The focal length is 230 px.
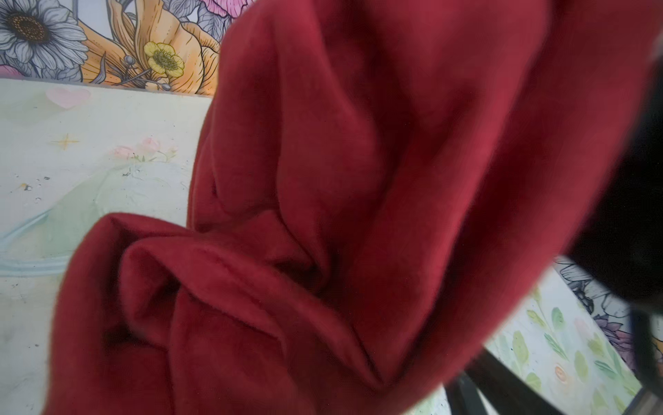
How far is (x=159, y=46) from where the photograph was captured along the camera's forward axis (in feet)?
1.355

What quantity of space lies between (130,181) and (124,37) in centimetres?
24.3

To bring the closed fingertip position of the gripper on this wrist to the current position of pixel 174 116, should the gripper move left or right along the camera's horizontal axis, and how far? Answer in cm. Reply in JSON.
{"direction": "left", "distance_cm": 26.8}

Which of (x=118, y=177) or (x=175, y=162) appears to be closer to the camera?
(x=118, y=177)

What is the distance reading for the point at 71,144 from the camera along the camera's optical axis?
334 mm

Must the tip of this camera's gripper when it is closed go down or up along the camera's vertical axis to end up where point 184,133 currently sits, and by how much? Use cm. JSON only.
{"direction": "up", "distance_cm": 16.0}

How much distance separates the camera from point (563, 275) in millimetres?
587

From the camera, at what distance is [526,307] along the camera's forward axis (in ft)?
1.487

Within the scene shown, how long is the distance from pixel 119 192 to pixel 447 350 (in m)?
0.410

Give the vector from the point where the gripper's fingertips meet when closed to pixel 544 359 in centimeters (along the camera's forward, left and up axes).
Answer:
(30.8, -38.5, -20.6)

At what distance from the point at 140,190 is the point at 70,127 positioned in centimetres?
14.9

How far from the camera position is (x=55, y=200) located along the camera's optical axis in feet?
0.949

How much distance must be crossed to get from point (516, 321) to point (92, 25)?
2.823 ft

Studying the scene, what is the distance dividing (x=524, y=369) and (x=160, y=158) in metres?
0.665

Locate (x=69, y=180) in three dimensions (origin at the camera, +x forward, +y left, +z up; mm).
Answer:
(307, 336, 24)

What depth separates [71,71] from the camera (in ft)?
1.319

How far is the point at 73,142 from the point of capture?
0.336 meters

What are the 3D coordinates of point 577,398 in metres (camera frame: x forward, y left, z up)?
(0.381, -0.417, -0.304)

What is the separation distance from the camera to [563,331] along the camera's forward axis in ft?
1.482

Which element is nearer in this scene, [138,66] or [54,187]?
[54,187]

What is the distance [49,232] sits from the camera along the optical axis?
0.270m

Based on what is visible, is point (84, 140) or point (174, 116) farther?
point (174, 116)

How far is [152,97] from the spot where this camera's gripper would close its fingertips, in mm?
508

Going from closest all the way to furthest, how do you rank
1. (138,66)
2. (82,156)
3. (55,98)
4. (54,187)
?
(54,187) < (82,156) < (55,98) < (138,66)

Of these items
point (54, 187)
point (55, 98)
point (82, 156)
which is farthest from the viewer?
point (55, 98)

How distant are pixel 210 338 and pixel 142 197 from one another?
1.112 ft

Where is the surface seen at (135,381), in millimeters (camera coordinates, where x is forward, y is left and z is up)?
(62, 50, -46)
